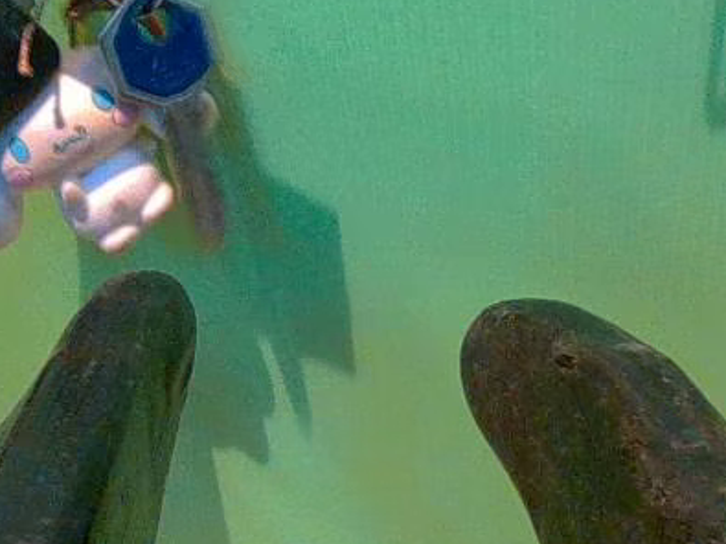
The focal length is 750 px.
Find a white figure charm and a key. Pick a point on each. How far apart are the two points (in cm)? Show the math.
White figure charm: at (81, 142), depth ≈ 12.9 cm
Key: at (158, 50), depth ≈ 12.9 cm
Difference in the image plane ≈ 2.1 cm
Depth difference = 12.9 − 12.9 = 0.0 cm
Distance = √(difference in the image plane² + depth difference²) = √(2.1² + 0.0²) = 2.1 cm
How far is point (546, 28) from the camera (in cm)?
12.7
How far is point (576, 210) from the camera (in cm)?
14.4
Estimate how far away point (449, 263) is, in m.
0.161
